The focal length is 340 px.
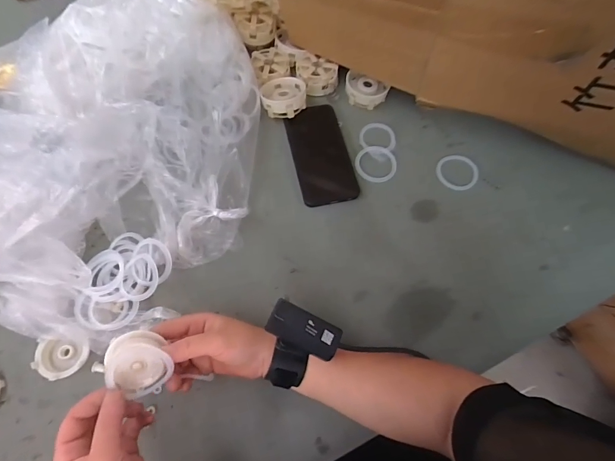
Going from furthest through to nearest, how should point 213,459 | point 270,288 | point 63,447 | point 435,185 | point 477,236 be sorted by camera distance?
point 477,236, point 435,185, point 270,288, point 213,459, point 63,447

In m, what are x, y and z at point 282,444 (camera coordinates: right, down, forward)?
(-0.027, 0.225, 0.355)

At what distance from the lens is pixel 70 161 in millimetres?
321

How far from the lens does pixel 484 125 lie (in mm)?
513

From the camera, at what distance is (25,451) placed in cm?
33.9

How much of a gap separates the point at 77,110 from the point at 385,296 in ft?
1.504

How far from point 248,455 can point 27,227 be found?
0.310 meters

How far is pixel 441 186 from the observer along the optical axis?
0.481 metres

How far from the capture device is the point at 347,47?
1.647 ft

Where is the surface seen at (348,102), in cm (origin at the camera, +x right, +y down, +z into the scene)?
(6.4, -20.0, 54.6)

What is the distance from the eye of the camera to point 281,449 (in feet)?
1.159

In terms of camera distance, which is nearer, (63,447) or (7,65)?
(63,447)

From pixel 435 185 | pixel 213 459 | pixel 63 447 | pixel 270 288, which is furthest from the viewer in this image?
pixel 435 185

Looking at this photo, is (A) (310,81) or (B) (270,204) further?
(A) (310,81)

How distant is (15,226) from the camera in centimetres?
30.6

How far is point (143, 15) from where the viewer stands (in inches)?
18.41

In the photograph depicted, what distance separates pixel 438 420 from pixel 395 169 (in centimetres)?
32.0

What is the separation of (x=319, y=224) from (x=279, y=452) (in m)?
0.265

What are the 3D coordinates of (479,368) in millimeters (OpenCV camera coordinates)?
(179, 144, 356)

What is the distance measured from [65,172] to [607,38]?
516 millimetres

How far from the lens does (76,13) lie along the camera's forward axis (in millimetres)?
450

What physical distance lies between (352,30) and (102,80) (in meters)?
0.336

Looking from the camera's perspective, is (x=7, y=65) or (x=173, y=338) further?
(x=7, y=65)
